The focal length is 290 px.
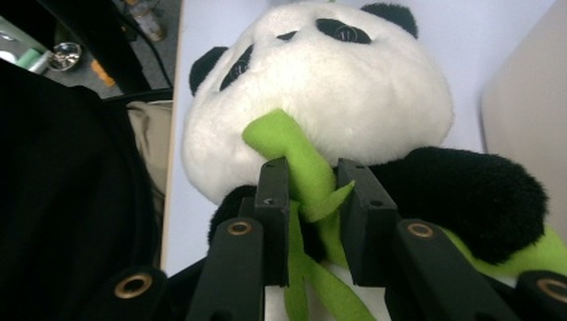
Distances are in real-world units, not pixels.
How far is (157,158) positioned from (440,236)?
32.6cm

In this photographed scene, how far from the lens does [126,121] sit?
351mm

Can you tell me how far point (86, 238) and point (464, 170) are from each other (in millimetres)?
305

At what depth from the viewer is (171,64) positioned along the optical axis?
43.46 inches

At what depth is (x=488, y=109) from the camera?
0.20 m

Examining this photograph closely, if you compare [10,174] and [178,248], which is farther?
[10,174]

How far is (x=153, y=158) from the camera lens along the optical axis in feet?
1.10

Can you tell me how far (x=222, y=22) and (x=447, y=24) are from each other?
0.20 meters

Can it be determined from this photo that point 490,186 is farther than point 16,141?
No

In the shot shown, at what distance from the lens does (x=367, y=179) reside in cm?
8.8

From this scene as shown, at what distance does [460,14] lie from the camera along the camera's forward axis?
0.24 m

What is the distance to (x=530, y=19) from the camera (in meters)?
0.23

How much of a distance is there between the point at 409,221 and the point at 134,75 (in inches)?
21.09

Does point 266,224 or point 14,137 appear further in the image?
point 14,137

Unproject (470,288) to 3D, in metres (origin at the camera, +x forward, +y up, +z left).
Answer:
(0.052, -0.023, -0.033)

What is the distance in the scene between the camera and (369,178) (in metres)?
0.09

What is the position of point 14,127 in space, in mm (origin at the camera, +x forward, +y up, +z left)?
(267, 30, 249)

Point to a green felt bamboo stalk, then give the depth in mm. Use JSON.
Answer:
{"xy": [294, 151], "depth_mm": 103}
